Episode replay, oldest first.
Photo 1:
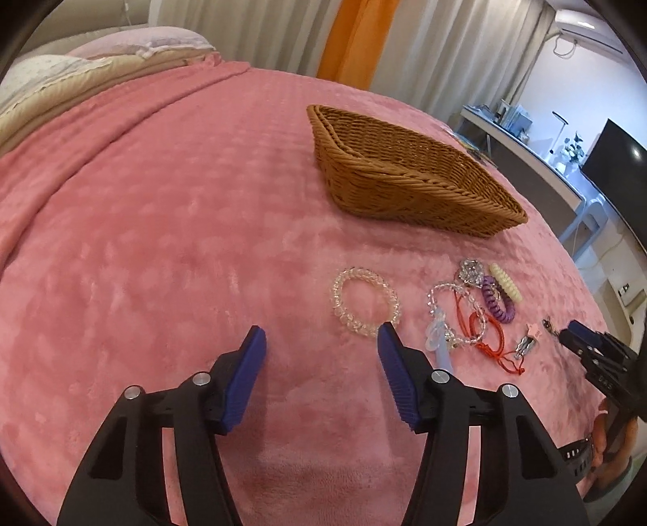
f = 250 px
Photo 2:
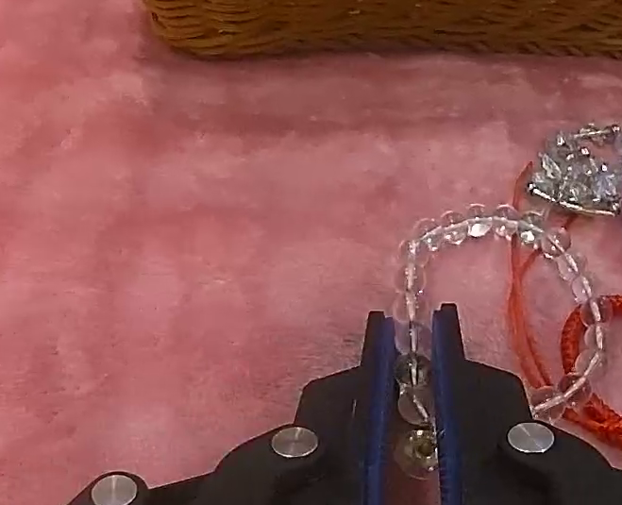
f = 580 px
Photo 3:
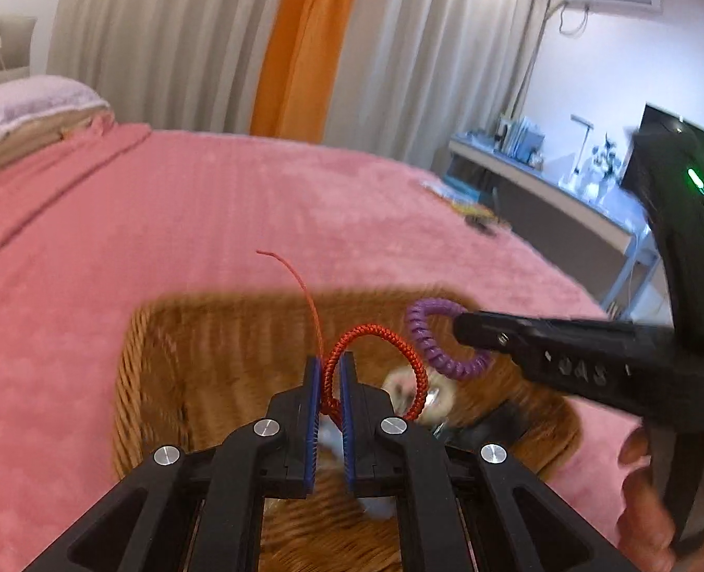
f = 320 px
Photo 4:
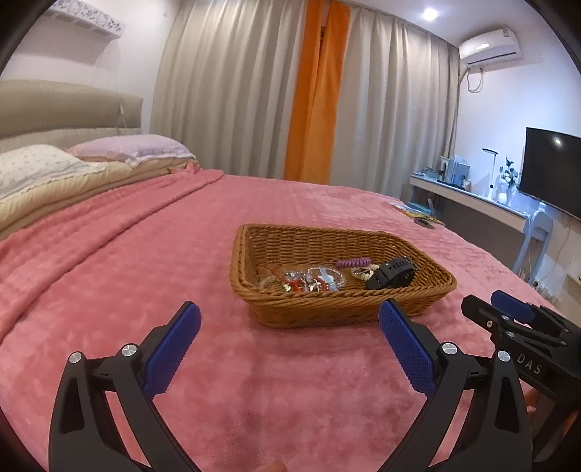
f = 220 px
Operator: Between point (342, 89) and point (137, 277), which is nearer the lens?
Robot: point (137, 277)
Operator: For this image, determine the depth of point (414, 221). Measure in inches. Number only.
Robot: 32.0
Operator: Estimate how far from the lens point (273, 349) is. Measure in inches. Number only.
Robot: 7.8
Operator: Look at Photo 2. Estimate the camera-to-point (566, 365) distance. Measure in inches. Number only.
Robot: 4.9
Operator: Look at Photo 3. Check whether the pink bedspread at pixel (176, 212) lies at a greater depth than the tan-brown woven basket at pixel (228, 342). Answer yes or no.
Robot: Yes
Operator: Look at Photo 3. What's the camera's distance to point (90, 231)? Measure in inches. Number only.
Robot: 12.4
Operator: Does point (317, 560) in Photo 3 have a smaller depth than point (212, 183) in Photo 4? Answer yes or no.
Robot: Yes
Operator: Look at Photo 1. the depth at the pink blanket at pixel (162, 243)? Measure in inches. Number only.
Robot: 5.7
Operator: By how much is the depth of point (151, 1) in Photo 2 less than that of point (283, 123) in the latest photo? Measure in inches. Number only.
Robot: 62.2
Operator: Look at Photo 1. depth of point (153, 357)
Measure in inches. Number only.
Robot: 3.9
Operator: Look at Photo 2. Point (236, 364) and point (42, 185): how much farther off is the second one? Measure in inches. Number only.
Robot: 1.0
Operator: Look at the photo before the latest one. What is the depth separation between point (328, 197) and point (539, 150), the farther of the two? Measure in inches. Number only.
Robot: 44.5
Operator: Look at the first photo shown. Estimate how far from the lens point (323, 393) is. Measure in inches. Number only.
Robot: 4.5
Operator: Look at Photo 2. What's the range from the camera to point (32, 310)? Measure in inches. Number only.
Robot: 4.9
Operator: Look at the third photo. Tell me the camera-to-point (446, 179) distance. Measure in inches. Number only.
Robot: 71.8
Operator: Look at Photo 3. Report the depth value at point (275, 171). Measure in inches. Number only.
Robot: 28.0
